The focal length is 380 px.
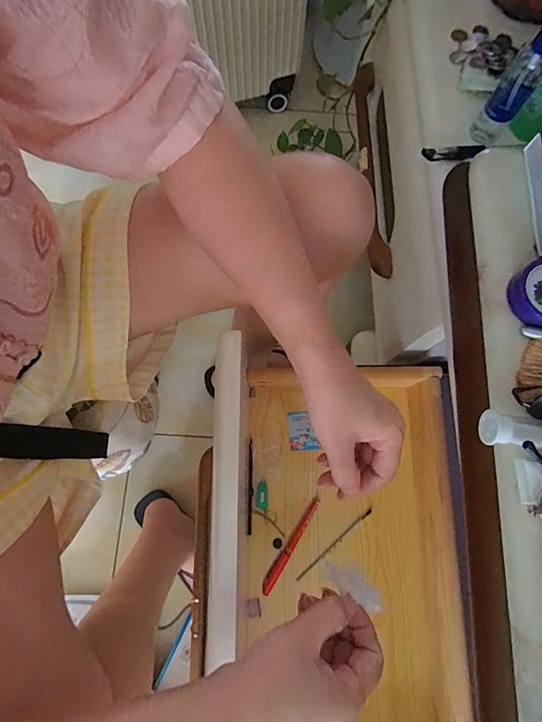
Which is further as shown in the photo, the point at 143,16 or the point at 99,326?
the point at 99,326

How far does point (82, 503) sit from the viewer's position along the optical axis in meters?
0.45

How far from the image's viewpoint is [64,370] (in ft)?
1.24

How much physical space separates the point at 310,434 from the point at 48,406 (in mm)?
320

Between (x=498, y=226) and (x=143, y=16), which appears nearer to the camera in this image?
(x=143, y=16)

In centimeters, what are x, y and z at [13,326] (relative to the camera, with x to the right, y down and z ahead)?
(-18.1, -2.4, 26.4)

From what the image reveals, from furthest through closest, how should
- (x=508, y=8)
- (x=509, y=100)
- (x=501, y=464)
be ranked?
(x=508, y=8) > (x=509, y=100) > (x=501, y=464)

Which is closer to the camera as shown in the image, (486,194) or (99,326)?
(486,194)

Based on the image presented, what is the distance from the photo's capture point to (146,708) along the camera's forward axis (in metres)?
0.23

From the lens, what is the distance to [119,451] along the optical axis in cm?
56.0

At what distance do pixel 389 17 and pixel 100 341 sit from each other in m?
0.59

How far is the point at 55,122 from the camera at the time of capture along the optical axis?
22.5 centimetres

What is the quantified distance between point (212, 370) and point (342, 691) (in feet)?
1.75

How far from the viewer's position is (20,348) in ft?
0.91

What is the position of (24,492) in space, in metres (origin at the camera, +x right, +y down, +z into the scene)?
(-0.231, 0.124, 0.353)

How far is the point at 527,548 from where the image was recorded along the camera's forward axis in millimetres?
261

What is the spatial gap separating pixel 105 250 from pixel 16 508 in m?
0.25

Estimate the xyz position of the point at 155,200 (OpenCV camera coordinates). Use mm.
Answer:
(-106, -148, 346)

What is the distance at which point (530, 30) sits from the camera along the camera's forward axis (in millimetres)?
450

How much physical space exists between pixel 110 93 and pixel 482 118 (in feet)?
1.27

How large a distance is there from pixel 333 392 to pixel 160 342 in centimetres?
29.3

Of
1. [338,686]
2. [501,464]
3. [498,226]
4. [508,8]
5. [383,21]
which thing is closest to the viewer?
[338,686]

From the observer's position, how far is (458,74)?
1.422 ft
